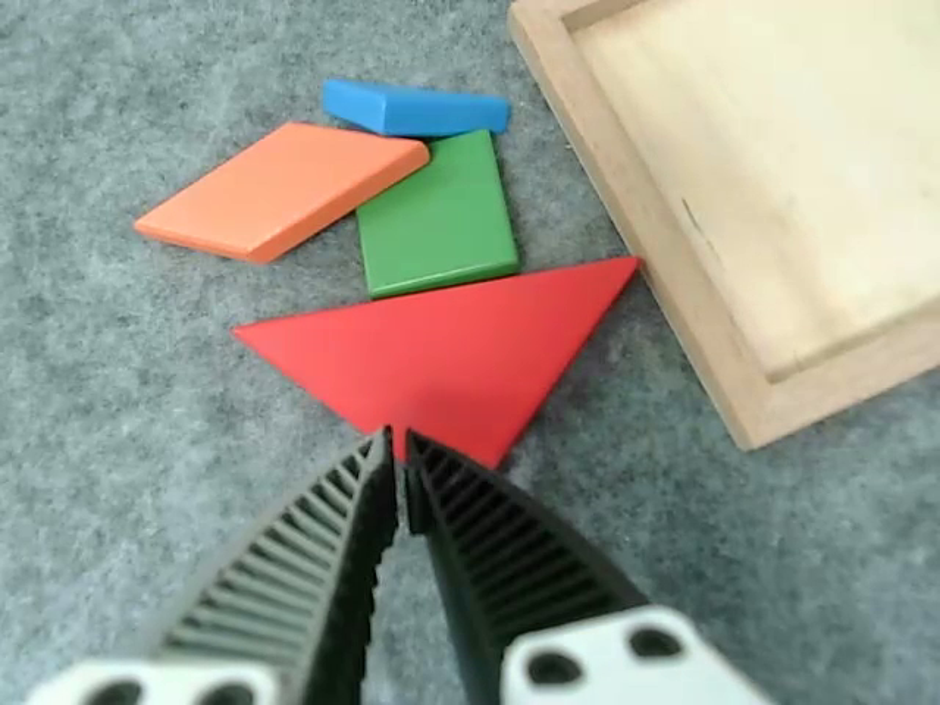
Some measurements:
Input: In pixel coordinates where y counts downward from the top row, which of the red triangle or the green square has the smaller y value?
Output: the green square
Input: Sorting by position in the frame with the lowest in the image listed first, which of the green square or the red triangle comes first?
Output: the red triangle
